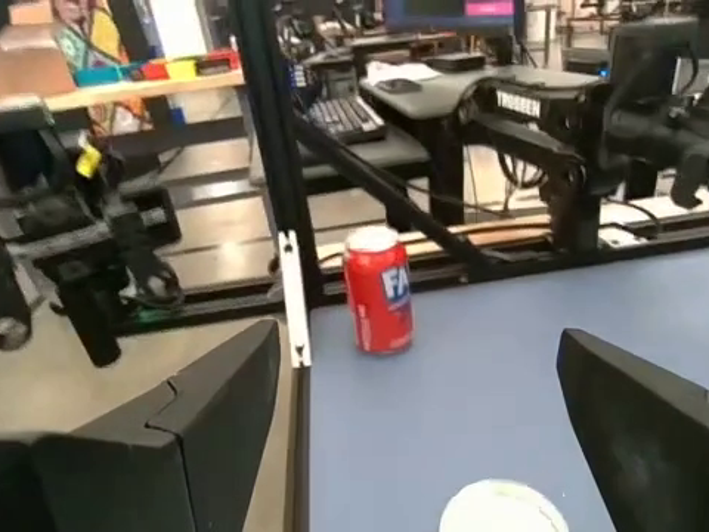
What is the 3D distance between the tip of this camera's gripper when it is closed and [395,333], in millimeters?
391

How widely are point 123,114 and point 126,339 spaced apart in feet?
9.613

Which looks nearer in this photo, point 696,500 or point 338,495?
point 696,500

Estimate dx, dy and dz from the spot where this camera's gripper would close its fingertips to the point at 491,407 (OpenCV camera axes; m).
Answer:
(0.108, 0.109, 0.319)

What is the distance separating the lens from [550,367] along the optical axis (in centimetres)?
45.9

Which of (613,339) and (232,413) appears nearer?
(232,413)

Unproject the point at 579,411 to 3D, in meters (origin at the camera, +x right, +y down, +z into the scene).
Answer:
(0.045, 0.029, 0.093)

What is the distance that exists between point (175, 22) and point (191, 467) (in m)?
3.606

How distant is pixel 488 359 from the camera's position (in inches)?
19.03

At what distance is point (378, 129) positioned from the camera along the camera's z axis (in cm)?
104.9

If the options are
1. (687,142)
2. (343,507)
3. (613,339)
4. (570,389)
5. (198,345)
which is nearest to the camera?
(570,389)

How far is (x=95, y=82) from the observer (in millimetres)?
2381

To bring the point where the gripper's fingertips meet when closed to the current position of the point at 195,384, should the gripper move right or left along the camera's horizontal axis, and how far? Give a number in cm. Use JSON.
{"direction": "left", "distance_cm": 4.1}

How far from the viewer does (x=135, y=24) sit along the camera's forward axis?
3127 millimetres

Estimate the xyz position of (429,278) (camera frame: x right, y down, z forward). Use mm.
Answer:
(96, 16, 613)

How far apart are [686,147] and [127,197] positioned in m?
0.556

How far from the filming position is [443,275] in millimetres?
614

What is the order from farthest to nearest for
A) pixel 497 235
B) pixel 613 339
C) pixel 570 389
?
pixel 497 235
pixel 613 339
pixel 570 389

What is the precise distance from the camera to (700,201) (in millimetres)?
401

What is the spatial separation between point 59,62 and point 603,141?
2.533m

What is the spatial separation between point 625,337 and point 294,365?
34.9 centimetres

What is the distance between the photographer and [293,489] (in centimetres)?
38.1

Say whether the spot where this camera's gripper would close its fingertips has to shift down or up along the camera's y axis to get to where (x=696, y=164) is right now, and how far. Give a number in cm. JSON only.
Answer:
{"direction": "up", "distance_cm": 10.4}

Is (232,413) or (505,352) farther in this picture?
(505,352)

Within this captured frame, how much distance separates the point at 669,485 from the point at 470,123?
72.0cm

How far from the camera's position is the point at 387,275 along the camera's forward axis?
46.5 cm

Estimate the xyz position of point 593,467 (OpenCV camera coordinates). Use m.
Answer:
(0.046, 0.039, 0.089)
